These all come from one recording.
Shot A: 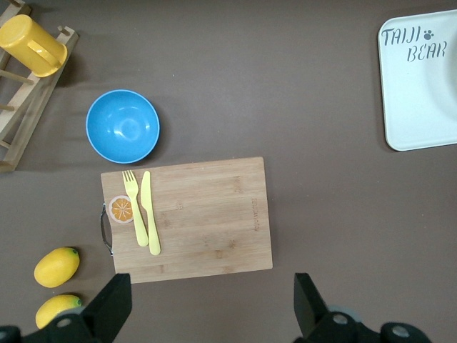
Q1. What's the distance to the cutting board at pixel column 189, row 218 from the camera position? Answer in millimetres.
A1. Roughly 564 millimeters

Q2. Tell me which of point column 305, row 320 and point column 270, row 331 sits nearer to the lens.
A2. Point column 305, row 320

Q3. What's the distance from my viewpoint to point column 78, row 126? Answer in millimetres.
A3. Roughly 555 millimeters

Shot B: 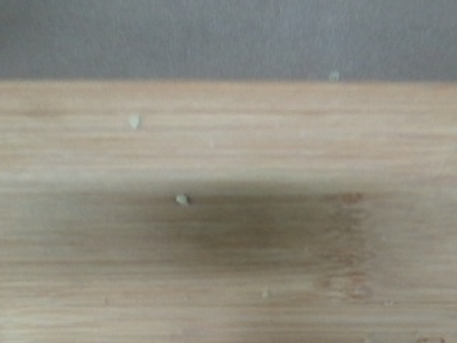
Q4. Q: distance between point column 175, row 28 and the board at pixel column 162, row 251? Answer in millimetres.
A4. Roughly 73 millimeters

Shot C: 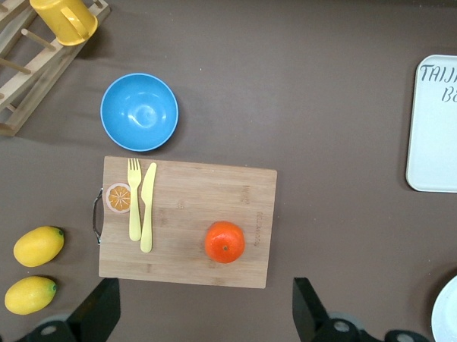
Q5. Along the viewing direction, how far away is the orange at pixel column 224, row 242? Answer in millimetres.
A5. Roughly 512 millimeters

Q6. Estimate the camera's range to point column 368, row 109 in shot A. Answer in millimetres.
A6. Roughly 570 millimeters

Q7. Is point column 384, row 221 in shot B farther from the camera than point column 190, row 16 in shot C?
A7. No

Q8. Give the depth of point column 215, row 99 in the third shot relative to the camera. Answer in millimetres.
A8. Roughly 563 millimeters

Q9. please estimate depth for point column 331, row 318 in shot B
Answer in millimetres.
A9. Roughly 180 millimeters

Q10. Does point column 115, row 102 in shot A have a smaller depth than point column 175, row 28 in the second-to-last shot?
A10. No

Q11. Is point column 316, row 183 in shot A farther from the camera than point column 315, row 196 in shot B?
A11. Yes

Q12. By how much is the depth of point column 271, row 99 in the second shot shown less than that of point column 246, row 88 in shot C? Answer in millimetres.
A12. 388 millimeters

